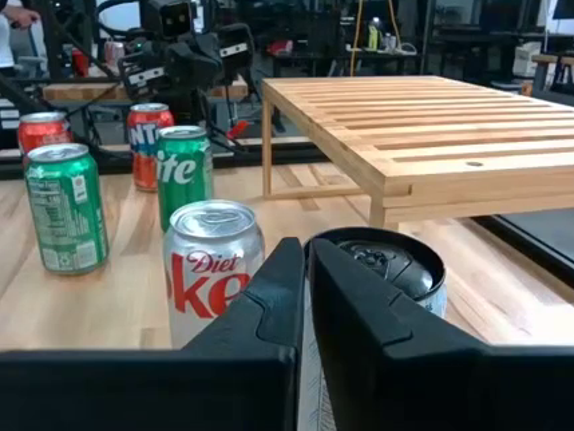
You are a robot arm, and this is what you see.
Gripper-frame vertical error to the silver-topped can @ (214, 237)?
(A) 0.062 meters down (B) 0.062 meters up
A
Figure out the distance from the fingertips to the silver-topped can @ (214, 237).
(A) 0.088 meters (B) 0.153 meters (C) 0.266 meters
B
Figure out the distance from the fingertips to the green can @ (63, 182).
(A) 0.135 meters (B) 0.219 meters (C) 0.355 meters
C
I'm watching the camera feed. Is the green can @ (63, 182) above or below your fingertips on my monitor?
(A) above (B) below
A
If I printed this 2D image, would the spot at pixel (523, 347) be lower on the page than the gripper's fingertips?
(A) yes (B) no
A
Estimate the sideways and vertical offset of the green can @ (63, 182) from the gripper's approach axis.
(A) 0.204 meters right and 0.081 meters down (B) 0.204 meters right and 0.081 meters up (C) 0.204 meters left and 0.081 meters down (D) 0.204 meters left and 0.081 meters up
C
